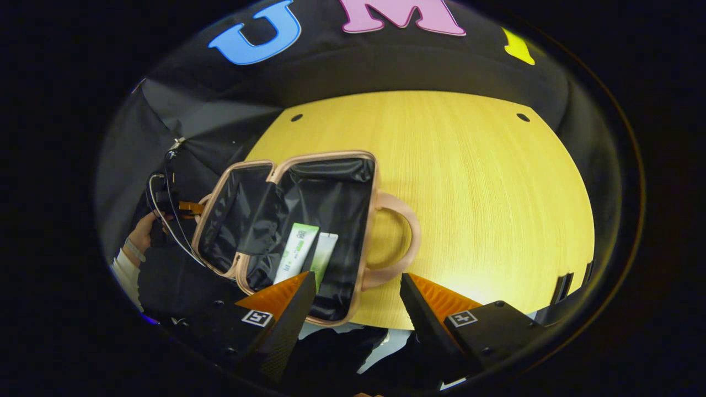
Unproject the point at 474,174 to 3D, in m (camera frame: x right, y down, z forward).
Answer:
(0.250, -0.069, 0.299)

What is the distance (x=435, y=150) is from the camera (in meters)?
0.355

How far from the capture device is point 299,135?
0.533 m

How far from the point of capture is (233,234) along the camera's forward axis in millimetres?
334

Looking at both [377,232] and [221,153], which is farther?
[221,153]

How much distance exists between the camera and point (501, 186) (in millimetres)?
267

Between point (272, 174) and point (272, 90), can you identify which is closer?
point (272, 174)

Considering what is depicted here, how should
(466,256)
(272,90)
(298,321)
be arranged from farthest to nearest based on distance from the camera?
(272,90) > (466,256) > (298,321)

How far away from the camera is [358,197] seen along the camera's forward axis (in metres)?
0.329

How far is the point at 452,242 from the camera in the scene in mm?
256

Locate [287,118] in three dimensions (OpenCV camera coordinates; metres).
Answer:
(-0.295, -0.425, 0.643)

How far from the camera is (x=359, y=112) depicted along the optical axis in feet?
1.647

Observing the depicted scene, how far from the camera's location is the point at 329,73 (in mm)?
440

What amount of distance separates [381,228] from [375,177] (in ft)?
0.336

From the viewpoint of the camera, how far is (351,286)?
0.819 ft

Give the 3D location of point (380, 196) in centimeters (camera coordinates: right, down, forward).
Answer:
(4.2, -1.4, 28.7)

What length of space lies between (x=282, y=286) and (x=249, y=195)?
1.018 ft

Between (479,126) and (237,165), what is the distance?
713 mm

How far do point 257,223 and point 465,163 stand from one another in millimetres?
449

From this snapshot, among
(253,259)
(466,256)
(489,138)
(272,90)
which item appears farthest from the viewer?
(272,90)

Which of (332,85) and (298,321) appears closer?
(298,321)

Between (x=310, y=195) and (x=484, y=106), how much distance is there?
0.652 metres

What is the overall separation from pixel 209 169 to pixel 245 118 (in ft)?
0.986
